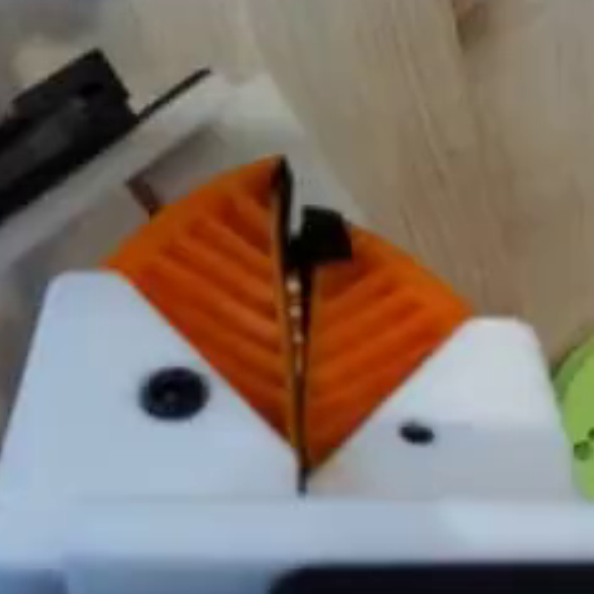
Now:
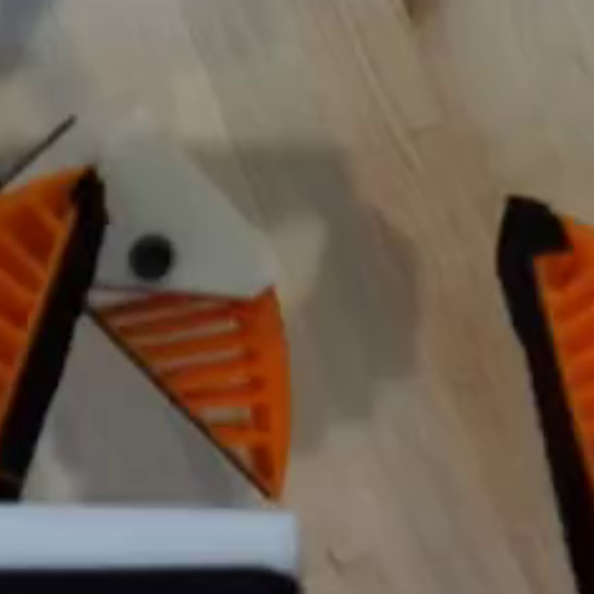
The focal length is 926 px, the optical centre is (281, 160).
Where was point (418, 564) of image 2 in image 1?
hidden
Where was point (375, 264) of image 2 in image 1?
hidden
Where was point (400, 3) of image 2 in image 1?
[453, 29]
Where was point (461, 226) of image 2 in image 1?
[481, 247]
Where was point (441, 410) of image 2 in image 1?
hidden
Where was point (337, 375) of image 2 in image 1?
hidden
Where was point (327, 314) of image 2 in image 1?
hidden
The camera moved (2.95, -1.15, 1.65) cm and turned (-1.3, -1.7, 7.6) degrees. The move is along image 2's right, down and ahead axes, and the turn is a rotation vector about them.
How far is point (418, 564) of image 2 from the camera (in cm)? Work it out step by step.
Match in image 1: hidden, so can't triangulate
Depth by eye: about 40.0 cm
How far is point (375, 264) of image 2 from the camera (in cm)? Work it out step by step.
Match in image 1: hidden, so can't triangulate
Depth by eye: about 39.7 cm
